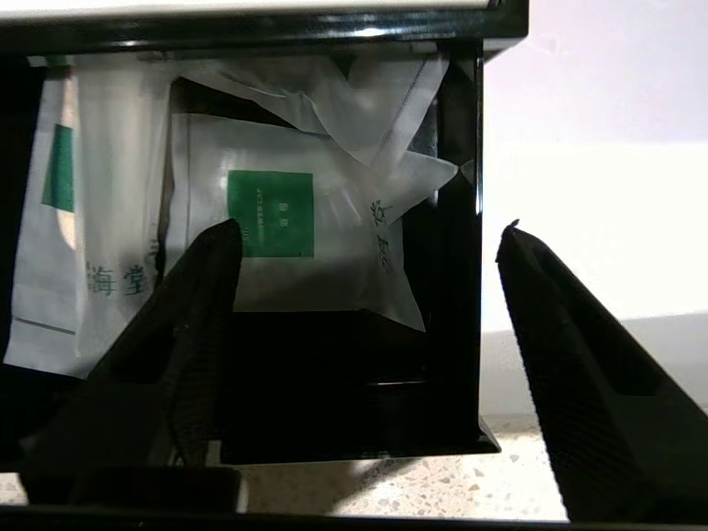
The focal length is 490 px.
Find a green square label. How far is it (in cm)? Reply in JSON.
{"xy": [270, 196], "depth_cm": 16.7}
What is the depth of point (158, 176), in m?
0.17
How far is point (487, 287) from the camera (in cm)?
31.6
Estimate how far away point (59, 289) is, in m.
0.18
